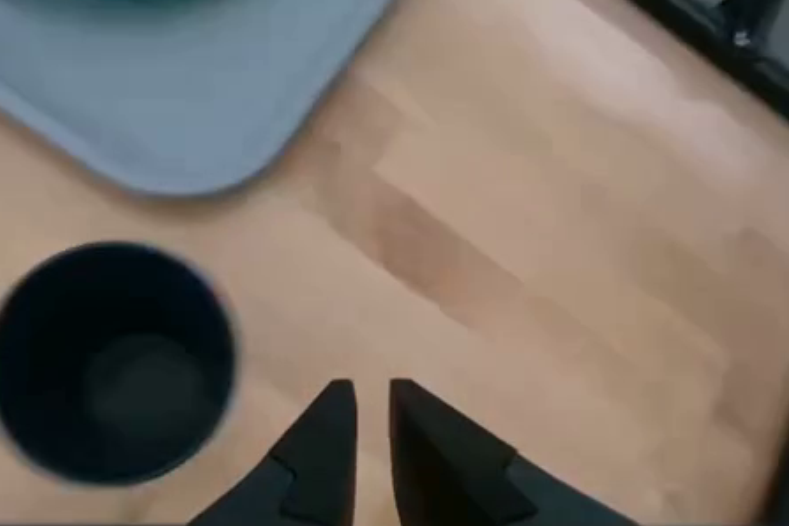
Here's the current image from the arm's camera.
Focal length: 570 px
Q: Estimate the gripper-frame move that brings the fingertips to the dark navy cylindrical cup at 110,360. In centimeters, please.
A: left: 11.7, down: 7.0, forward: 15.9
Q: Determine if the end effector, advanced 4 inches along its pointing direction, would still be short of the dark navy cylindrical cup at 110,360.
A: Yes.
